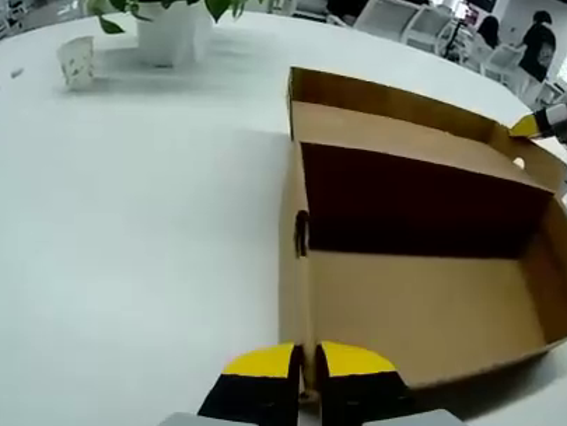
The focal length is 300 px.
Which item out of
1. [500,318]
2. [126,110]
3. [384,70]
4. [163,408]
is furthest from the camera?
[384,70]

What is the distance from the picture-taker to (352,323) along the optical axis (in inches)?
7.54

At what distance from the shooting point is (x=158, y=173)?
0.28m

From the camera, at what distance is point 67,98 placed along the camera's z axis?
1.207 ft

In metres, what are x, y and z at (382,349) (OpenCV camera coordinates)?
(0.066, 0.093, 0.178)

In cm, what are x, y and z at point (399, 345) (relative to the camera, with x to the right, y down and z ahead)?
(8.0, 9.3, 18.1)

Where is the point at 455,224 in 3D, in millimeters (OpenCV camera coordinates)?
(155, 11, 236)

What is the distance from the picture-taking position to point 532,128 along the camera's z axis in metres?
0.24

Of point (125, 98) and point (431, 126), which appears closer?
point (431, 126)

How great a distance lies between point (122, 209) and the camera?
0.810 ft

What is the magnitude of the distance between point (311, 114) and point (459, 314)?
0.743ft

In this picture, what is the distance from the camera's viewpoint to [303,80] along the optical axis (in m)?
0.29

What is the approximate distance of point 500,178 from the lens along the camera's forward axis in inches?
7.92

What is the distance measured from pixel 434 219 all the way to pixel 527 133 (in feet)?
0.63

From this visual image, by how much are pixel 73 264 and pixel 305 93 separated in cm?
28.4

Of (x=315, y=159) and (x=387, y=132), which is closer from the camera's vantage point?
(x=315, y=159)

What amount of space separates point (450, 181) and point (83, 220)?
320mm

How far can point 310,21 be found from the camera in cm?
84.6

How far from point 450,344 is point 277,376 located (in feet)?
0.55

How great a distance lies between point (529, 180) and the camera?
24.1 centimetres

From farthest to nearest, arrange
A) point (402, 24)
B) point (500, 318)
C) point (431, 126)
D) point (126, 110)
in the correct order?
point (402, 24) > point (126, 110) > point (431, 126) > point (500, 318)

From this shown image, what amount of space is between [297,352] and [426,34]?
3013mm

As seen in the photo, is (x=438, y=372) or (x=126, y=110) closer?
(x=438, y=372)
